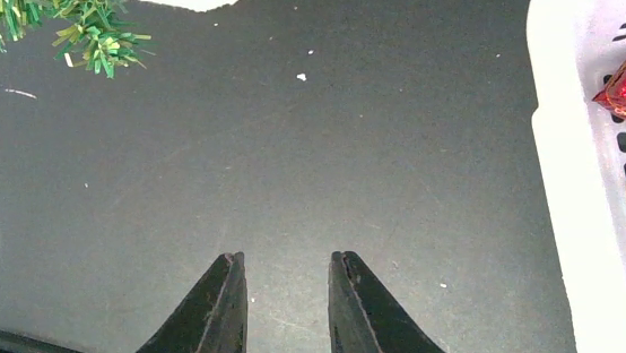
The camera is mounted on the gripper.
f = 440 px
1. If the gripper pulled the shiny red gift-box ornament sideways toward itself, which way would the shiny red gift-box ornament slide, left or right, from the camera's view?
Left
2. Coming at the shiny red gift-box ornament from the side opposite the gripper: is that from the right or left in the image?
Right
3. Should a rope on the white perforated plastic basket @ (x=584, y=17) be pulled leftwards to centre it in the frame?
Yes
